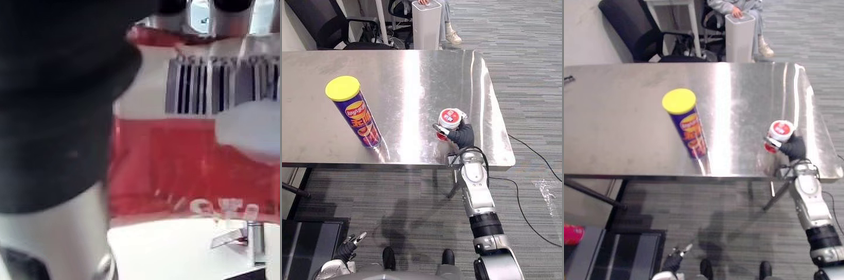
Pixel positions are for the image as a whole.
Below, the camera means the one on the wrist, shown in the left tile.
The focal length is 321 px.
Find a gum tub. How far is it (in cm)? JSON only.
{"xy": [254, 140], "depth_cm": 9.7}
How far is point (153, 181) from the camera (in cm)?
10.0
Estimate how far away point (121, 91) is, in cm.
6.3
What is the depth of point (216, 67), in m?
0.10
